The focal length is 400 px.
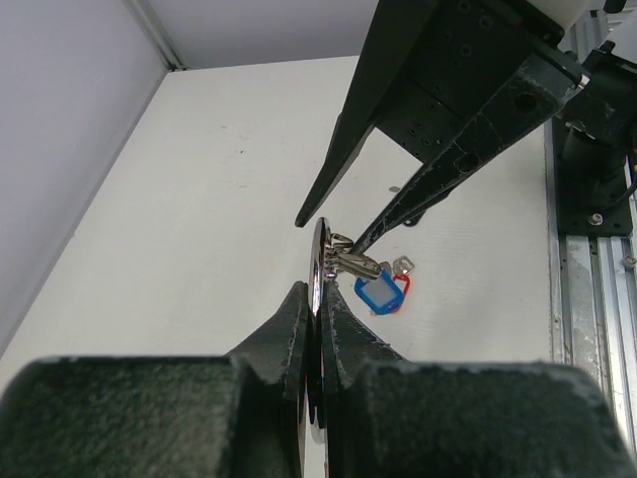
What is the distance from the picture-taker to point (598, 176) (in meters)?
0.446

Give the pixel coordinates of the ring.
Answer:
(321, 252)

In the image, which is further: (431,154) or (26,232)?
(26,232)

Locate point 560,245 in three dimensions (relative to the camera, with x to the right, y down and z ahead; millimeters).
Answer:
(271, 7, 440)

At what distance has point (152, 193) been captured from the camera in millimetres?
656

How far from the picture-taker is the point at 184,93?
0.779m

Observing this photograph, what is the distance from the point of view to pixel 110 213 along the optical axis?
2.160ft

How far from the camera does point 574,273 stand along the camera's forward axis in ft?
1.381

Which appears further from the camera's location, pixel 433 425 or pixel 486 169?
pixel 486 169

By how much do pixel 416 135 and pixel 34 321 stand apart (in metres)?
0.635

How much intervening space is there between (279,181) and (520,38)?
1.539 feet

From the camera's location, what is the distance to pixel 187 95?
77.3cm

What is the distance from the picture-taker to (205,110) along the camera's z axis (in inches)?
28.86

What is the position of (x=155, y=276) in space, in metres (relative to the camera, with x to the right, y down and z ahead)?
(-0.233, 0.054, 0.565)

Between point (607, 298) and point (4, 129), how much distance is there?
0.806 m

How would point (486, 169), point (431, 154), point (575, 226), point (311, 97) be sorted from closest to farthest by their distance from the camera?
point (431, 154), point (575, 226), point (486, 169), point (311, 97)

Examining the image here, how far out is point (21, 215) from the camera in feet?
1.986

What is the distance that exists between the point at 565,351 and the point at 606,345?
0.121 feet
